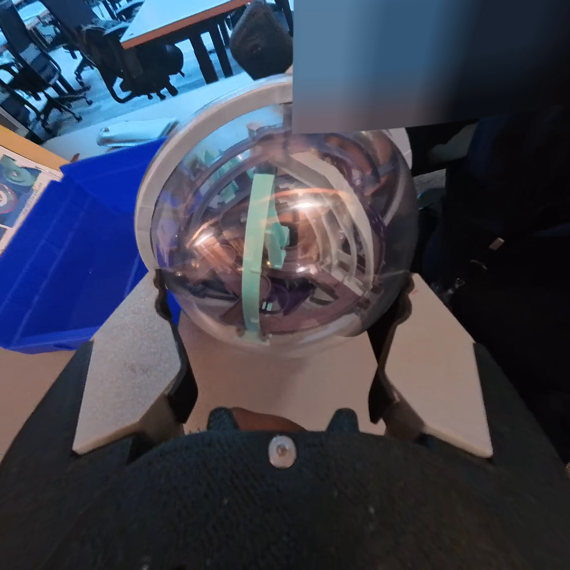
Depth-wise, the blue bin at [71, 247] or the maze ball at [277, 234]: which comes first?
the maze ball
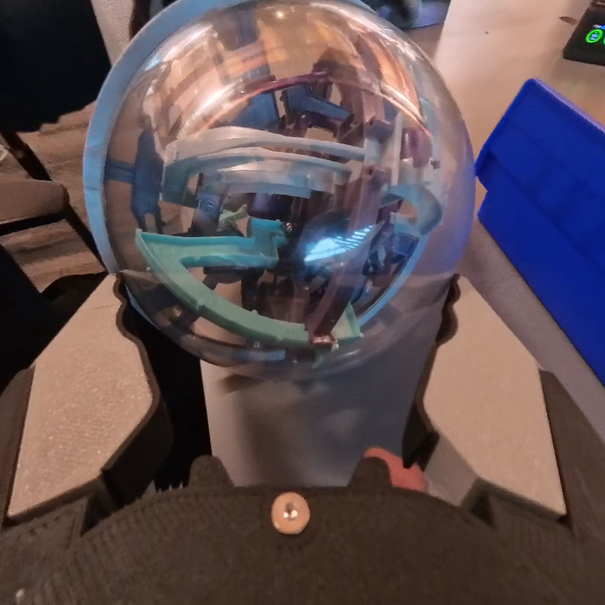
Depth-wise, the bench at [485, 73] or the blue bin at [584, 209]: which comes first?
the blue bin
